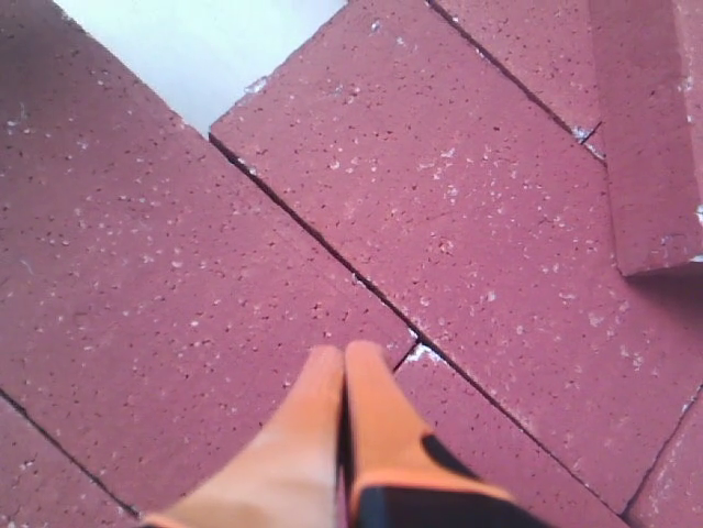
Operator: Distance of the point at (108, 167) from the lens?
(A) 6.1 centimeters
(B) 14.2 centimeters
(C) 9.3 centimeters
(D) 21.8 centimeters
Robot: D
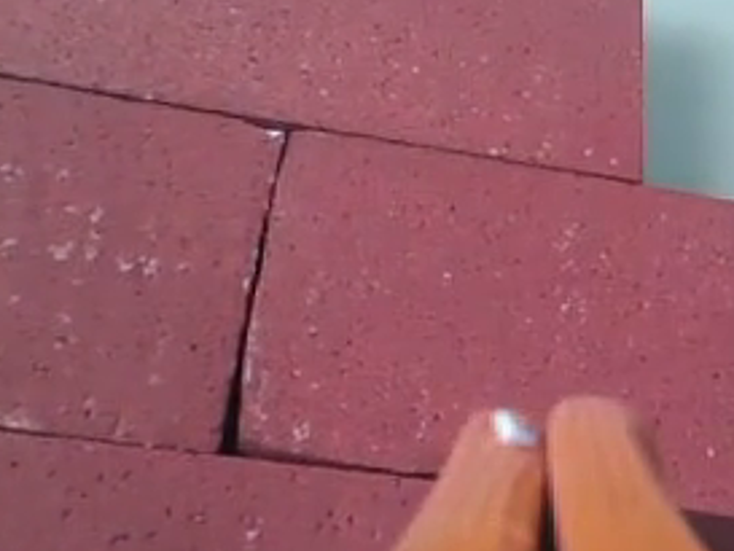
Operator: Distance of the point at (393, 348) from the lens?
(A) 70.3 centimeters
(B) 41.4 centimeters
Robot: B
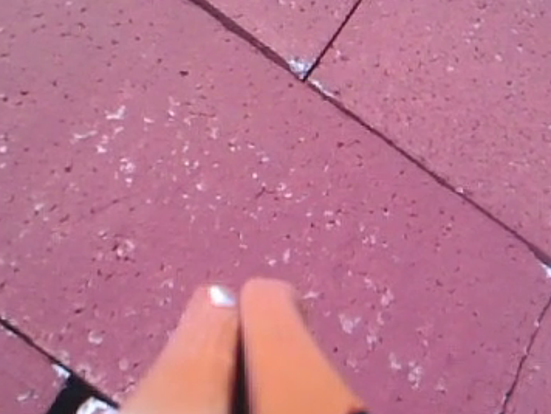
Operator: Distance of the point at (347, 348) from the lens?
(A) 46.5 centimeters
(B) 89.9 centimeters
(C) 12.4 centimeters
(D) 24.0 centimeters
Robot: D
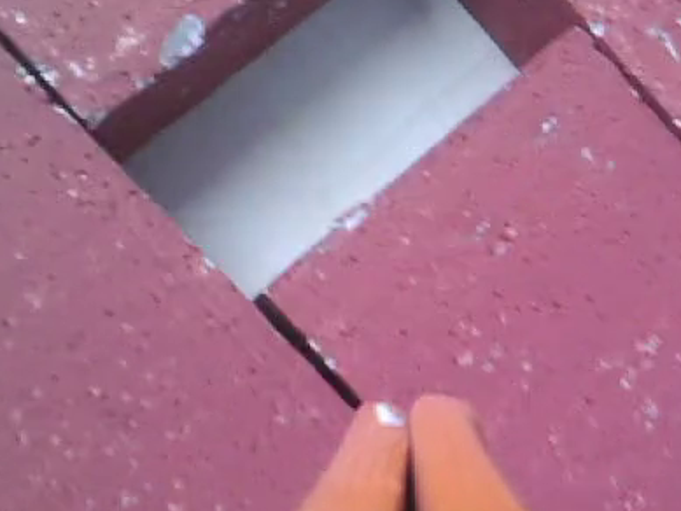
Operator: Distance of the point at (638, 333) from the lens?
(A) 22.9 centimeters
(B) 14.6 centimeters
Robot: A
